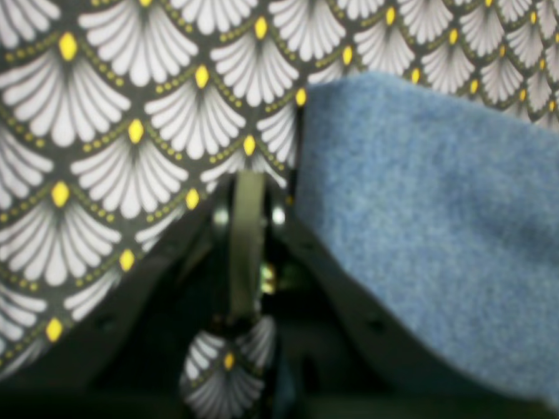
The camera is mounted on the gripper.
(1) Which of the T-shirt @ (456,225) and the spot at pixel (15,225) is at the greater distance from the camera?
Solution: The T-shirt @ (456,225)
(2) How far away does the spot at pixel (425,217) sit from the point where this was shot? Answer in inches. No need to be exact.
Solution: 5 in
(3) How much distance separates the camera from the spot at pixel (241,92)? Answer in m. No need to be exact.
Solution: 0.12 m
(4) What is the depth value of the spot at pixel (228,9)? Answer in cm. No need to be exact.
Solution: 11 cm
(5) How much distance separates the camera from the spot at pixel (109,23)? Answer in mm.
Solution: 96 mm
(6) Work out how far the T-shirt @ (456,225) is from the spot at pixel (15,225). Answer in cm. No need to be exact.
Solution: 15 cm
